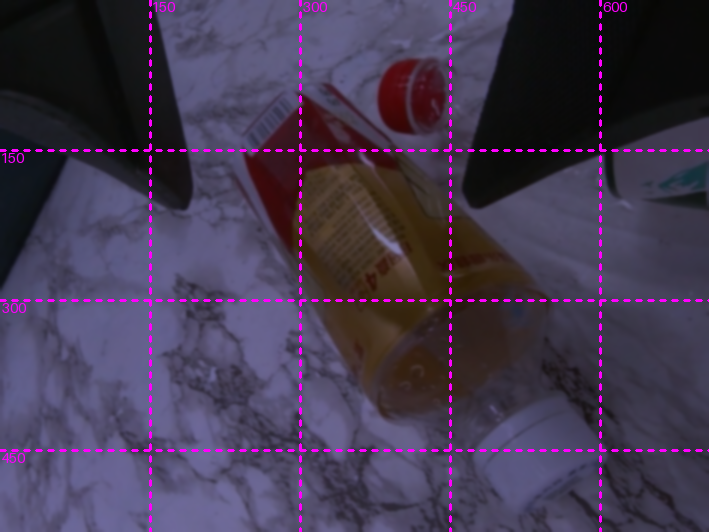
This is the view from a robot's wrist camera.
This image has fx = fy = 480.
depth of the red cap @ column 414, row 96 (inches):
8.1
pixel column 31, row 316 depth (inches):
17.0
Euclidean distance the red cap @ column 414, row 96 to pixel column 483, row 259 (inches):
3.8
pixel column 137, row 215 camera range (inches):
15.3
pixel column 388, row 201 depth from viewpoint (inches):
6.2
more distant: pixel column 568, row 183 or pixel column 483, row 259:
pixel column 568, row 183
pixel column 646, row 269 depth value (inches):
6.7
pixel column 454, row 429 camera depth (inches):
7.2
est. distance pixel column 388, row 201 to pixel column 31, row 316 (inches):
16.9
